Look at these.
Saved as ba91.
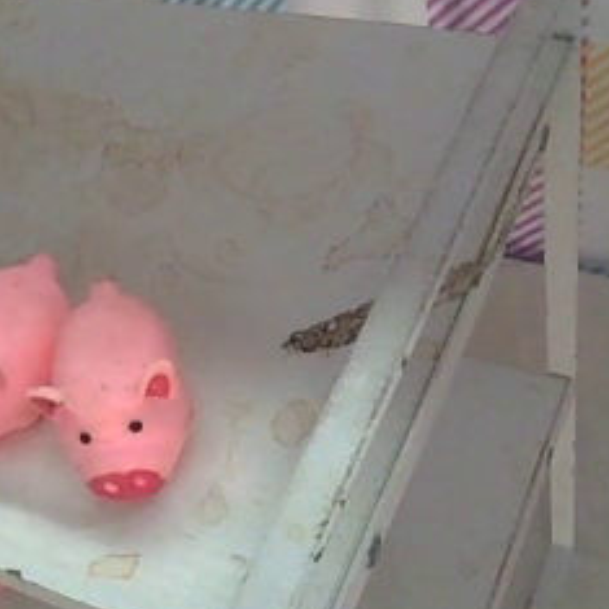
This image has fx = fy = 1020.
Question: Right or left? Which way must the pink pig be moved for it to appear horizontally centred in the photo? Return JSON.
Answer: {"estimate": "right"}

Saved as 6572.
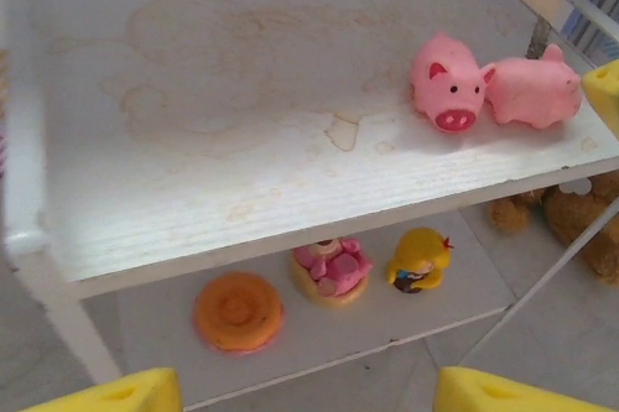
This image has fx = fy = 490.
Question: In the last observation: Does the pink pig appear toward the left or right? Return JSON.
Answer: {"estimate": "right"}

